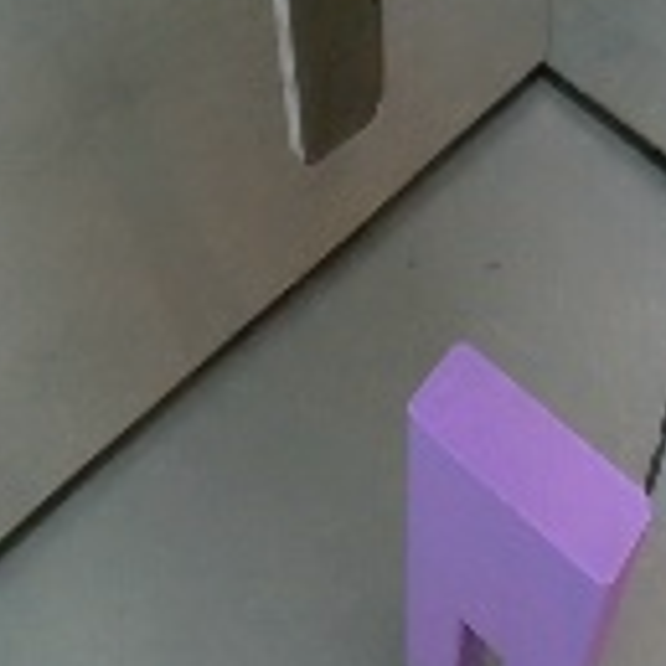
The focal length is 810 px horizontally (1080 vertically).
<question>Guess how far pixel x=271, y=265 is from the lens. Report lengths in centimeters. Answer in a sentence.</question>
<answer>The estimated depth of pixel x=271, y=265 from the camera is 32.2 centimeters.</answer>
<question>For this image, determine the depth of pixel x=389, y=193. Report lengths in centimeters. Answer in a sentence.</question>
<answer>The picture puts pixel x=389, y=193 at a depth of 34.8 centimeters.</answer>
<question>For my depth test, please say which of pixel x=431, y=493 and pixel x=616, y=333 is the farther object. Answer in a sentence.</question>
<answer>Measured from the camera, the farther of pixel x=431, y=493 and pixel x=616, y=333 is pixel x=616, y=333.</answer>
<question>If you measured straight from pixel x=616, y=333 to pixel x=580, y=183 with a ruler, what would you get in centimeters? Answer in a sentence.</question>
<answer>A straight line from pixel x=616, y=333 to pixel x=580, y=183 would be 6.8 centimeters long.</answer>
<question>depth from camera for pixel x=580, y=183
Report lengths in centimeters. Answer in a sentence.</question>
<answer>Pixel x=580, y=183 is at a depth of 35.9 centimeters.</answer>
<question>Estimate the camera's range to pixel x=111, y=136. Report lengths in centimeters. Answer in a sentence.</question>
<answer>The estimated depth of pixel x=111, y=136 from the camera is 29.6 centimeters.</answer>
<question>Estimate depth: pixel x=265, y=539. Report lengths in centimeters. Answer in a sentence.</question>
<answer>Along the camera's viewing axis, pixel x=265, y=539 is 27.8 centimeters out.</answer>
